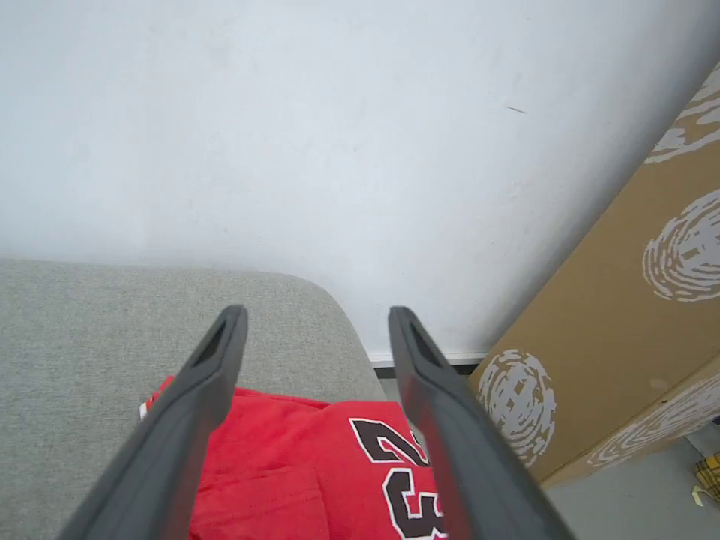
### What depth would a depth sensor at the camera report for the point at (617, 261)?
~57.4 cm

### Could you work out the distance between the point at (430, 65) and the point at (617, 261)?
~39.0 cm

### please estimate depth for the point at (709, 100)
~47.9 cm

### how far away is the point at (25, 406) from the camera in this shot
~21.1 cm

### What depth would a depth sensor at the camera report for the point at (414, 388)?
~8.3 cm

